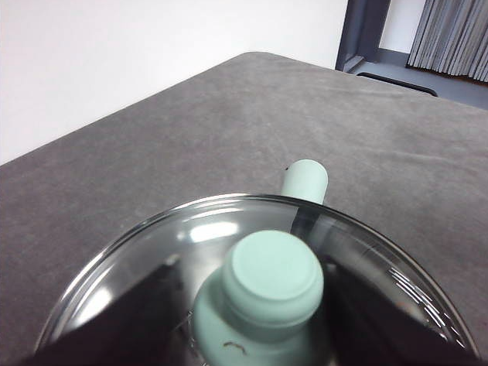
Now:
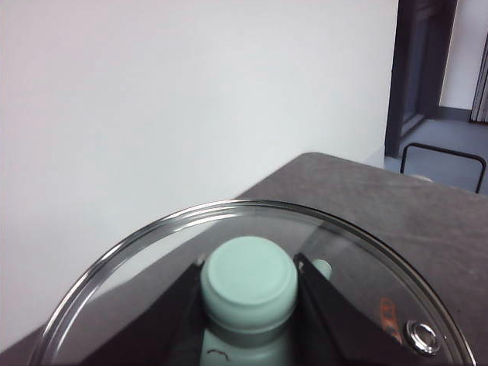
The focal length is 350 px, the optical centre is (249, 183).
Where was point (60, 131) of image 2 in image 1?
out of view
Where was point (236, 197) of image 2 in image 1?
[148, 99]
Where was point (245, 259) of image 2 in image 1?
moved
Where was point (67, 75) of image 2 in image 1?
out of view
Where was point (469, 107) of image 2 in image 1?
[408, 51]
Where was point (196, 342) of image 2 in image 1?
on the gripper
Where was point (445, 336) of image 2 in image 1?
moved
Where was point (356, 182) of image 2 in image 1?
[320, 87]
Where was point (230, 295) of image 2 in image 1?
moved
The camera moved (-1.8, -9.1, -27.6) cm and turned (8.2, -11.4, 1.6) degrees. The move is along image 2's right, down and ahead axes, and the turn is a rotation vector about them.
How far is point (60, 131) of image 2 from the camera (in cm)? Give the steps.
Same point in image 1: out of view, so can't triangulate
Estimated depth ≈ 54.8 cm
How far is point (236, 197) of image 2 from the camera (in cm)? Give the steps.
Same point in image 1: (148, 99)
Lens distortion: small
Corrected for the turn = (148, 99) rotated by (-8.2, 11.4, -1.6) degrees = (220, 154)
Shift in y = 154 - 197 = -43 px
Pixels from centre = 154 - 183 = -29 px
Depth = (focal length · move down - pixels from centre · move ahead) / shift = (350 · (-9.1) - (-29) · (-27.6)) / (-43) = (-3185 - 800.4) / (-43) = -3985.4 / (-43) = 92.7 cm
